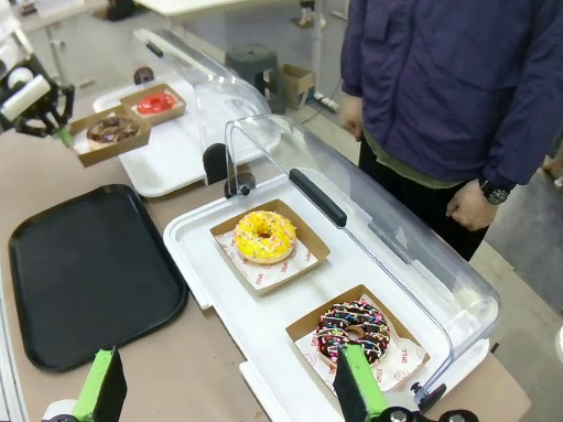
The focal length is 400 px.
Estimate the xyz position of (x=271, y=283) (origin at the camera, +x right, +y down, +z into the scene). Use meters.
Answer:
(-0.014, 0.103, 0.558)

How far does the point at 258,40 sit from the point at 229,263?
2558mm

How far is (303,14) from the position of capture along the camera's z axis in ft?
8.314

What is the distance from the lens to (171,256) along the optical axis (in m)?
0.595

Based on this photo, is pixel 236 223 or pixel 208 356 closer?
pixel 208 356

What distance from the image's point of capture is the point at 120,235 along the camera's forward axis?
25.18 inches

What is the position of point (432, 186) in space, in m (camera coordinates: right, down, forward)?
(0.300, -0.050, 0.753)

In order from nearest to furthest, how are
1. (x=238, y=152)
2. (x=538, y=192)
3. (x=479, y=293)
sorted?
(x=479, y=293)
(x=238, y=152)
(x=538, y=192)

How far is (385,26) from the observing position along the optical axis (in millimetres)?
619

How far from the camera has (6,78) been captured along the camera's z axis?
0.471 m

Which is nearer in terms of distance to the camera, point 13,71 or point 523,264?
point 13,71

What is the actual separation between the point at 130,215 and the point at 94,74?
2416mm

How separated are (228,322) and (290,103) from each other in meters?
2.413

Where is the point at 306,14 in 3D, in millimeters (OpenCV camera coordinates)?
(191, -1359, 2533)

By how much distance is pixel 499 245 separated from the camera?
5.812 feet

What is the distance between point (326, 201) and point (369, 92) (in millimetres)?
400

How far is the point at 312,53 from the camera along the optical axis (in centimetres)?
277.8

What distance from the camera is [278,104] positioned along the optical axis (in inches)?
108.72

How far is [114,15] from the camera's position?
7.960 ft

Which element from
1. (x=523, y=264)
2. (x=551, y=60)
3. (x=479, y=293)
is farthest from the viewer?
(x=523, y=264)

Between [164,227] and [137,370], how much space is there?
257mm

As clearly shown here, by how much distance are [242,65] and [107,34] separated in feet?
3.427
